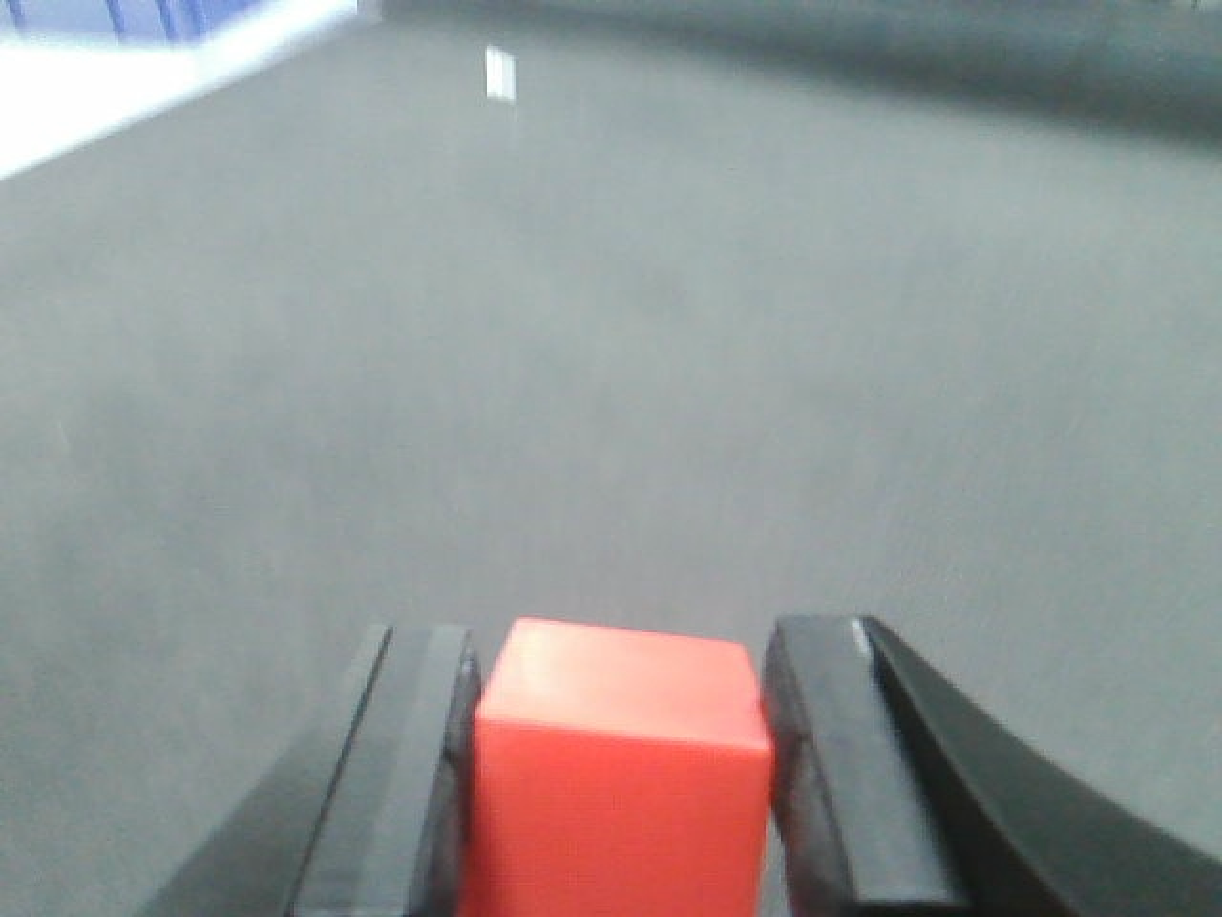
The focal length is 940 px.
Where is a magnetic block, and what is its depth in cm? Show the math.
Location: (621, 767)
Opposite edges: (474, 765), (769, 789)
Apparent span = sqrt((769 - 474)**2 + (789 - 765)**2) = 296 px
True span ~ 3.1 cm
Depth = focal length * true span / apparent span = 940 * 3.1 / 296 = 9.8 cm
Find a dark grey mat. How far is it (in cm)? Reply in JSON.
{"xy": [631, 344], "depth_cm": 56.6}
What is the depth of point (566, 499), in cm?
46.3
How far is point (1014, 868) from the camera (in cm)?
6.9
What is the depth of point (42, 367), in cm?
54.7
